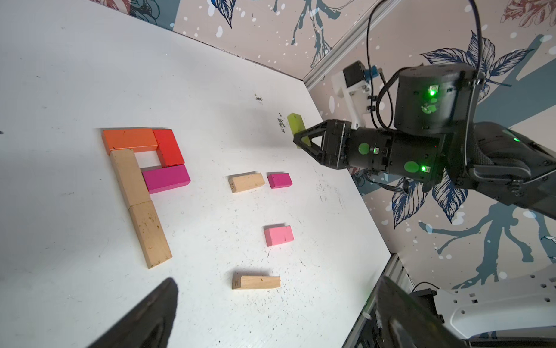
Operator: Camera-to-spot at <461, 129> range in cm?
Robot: Close to 21.8 cm.
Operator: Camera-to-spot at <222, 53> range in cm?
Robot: It's roughly 54.7 cm from the lens.
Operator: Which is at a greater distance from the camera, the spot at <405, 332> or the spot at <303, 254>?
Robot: It would be the spot at <303, 254>.
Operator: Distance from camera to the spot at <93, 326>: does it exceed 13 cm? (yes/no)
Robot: yes
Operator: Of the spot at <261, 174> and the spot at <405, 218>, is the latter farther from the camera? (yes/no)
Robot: yes
